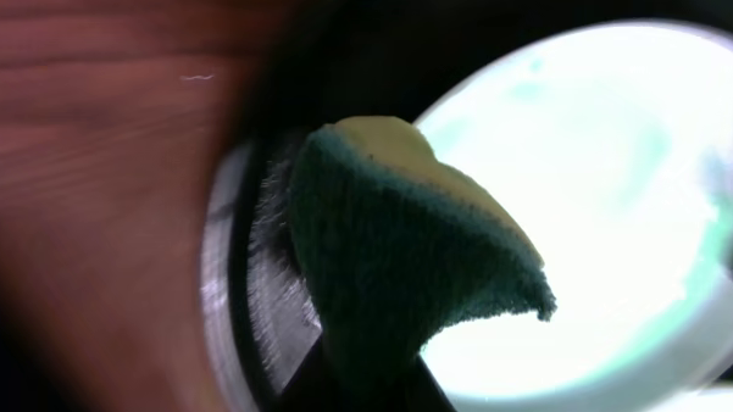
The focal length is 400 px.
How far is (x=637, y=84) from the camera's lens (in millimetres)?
159

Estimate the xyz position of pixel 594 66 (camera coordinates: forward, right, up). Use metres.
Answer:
(0.153, 0.088, 0.054)

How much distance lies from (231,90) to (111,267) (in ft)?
0.305

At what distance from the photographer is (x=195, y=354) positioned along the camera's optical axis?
187 millimetres

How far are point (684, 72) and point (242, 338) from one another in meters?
0.221

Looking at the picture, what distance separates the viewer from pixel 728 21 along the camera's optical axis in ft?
0.485

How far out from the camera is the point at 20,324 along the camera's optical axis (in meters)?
0.172

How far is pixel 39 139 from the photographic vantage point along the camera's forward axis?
0.145 meters

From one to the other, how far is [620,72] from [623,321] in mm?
124

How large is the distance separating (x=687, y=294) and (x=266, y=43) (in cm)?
22.5

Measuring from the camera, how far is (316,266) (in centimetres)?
7.5

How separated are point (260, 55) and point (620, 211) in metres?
0.168

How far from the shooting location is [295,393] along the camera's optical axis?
0.063 meters

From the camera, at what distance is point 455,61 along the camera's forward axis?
0.149 m

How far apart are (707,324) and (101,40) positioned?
29.3cm

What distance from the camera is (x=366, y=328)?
0.070 meters

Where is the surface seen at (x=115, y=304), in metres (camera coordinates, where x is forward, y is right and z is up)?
(0.173, -0.112, -0.044)

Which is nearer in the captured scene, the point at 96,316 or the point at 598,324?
the point at 96,316

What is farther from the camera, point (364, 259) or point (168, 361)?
point (168, 361)

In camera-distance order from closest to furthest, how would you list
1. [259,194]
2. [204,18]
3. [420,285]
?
[420,285] < [204,18] < [259,194]

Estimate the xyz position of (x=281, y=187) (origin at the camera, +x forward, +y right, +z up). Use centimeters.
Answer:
(15.9, -3.4, 0.8)

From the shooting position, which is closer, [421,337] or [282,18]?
[421,337]

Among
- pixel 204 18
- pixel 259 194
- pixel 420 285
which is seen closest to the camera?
pixel 420 285
